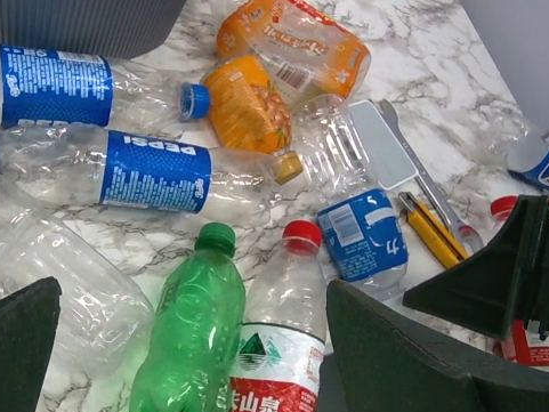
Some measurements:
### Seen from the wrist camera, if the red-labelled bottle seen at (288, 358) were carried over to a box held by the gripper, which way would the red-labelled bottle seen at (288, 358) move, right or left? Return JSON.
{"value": "left"}

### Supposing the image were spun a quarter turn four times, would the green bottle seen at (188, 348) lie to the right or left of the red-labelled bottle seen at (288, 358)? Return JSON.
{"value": "left"}

